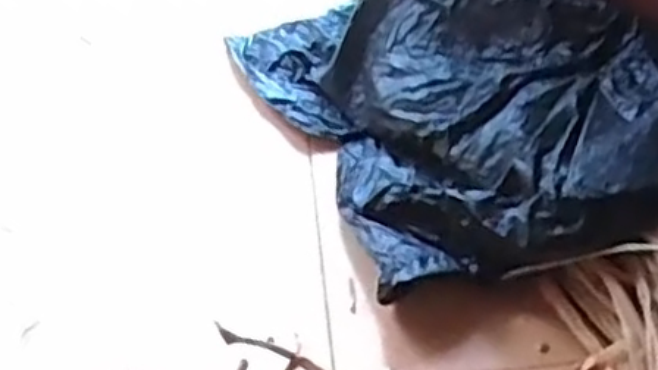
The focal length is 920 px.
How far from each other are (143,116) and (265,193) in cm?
22.7

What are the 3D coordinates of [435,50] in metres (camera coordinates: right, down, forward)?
(0.127, -0.160, 1.096)

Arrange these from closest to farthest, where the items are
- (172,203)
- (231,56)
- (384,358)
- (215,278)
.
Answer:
(384,358) → (215,278) → (172,203) → (231,56)

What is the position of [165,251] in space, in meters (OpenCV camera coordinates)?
(-0.192, 0.078, 1.070)

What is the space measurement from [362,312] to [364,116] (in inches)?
11.09

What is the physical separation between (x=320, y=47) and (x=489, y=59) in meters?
0.282

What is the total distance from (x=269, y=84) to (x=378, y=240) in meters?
0.364

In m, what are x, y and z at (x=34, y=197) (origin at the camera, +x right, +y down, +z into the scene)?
(-0.369, 0.016, 1.135)

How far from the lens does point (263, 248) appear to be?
3.455ft

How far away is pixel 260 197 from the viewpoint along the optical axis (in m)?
1.112

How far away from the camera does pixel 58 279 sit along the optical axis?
104.4 cm

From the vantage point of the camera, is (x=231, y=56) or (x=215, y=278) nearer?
(x=215, y=278)

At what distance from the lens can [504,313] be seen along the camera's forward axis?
0.952 metres

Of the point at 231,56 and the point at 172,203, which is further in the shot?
the point at 231,56

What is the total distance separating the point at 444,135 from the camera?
3.370 ft

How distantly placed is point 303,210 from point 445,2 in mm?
296

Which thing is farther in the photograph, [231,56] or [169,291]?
[231,56]

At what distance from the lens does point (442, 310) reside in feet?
3.166

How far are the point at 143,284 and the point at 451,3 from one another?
47.9 cm

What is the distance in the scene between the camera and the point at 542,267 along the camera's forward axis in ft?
3.038

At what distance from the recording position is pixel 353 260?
3.337 feet

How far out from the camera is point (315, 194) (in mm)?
1094

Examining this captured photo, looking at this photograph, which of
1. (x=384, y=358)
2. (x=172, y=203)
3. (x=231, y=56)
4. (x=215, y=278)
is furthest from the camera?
(x=231, y=56)
